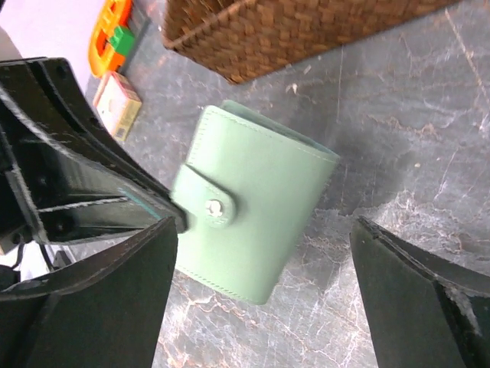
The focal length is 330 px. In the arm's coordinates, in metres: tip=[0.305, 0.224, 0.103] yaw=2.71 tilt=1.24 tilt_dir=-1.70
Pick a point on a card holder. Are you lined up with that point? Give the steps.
Card holder: pixel (256, 169)
Going straight down, the gripper lands at: (356, 236)
Gap right in the image ≈ -0.019 m
Gap up in the image ≈ 0.032 m
Image right, in the arm's axes = (cos(yaw), sin(yaw)) = (cos(2.71), sin(2.71)) = (-0.908, 0.418)
Image up, in the arm's axes = (-sin(yaw), cos(yaw)) = (-0.418, -0.908)
Move = gap right * image right + gap up * image up = -0.019 * (-0.908, 0.418) + 0.032 * (-0.418, -0.908) = (0.004, -0.037) m
New position = tip + move = (0.305, 0.224) + (0.004, -0.037) = (0.309, 0.187) m
Length of the move = sqrt(0.004^2 + (-0.037)^2) = 0.037 m
Lined up (within 0.02 m)? 0.037 >= 0.02, so no
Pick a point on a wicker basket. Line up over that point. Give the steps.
Wicker basket: pixel (245, 37)
Going straight down, the gripper lands at: (356, 236)
Gap right in the image ≈ -0.053 m
Gap up in the image ≈ 0.145 m
Image right, in the arm's axes = (cos(yaw), sin(yaw)) = (cos(2.71), sin(2.71)) = (-0.908, 0.418)
Image up, in the arm's axes = (-sin(yaw), cos(yaw)) = (-0.418, -0.908)
Move = gap right * image right + gap up * image up = -0.053 * (-0.908, 0.418) + 0.145 * (-0.418, -0.908) = (-0.012, -0.154) m
New position = tip + move = (0.305, 0.224) + (-0.012, -0.154) = (0.293, 0.070) m
Length of the move = sqrt((-0.012)^2 + (-0.154)^2) = 0.154 m
Lined up before moving (within 0.02 m)? 0.154 >= 0.02, so no
